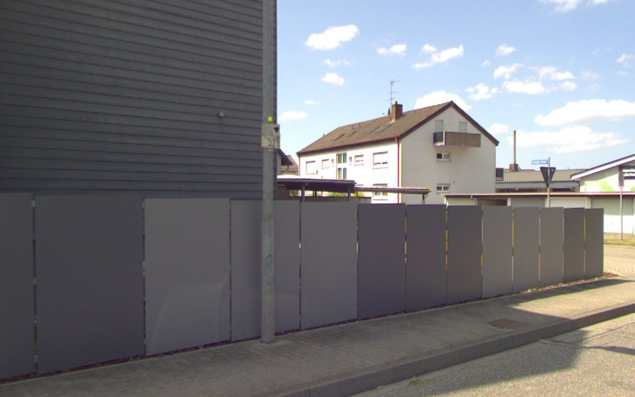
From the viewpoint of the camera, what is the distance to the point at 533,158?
1978 centimetres

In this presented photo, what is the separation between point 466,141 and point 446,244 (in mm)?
41215

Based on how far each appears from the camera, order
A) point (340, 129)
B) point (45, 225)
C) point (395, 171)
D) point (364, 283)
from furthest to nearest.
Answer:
point (340, 129) → point (395, 171) → point (364, 283) → point (45, 225)

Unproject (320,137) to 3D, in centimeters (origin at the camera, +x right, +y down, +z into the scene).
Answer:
(44, -710, 6538)

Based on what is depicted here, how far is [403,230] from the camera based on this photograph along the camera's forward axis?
723 cm

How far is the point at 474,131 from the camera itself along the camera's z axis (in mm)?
47306

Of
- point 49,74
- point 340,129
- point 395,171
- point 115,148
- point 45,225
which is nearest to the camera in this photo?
point 45,225

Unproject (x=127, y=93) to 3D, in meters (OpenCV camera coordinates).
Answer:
(-2.73, -1.45, 7.83)

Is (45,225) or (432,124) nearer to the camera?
(45,225)

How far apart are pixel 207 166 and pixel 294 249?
125 inches

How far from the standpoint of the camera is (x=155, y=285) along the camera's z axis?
504 cm

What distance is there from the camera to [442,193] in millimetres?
47825

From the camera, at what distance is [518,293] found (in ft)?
29.3

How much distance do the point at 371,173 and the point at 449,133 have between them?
8002mm

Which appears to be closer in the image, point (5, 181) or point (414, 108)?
point (5, 181)

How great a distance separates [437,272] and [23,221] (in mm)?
5305

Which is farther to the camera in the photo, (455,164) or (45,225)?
(455,164)

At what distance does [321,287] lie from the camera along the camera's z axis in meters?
6.32

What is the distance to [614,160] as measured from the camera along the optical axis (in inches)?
1827

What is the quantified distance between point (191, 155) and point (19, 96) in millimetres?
2422

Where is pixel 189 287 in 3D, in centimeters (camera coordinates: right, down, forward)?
(-123, 83, 523)

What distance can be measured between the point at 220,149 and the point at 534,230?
5536mm

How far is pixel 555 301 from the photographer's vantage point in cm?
834
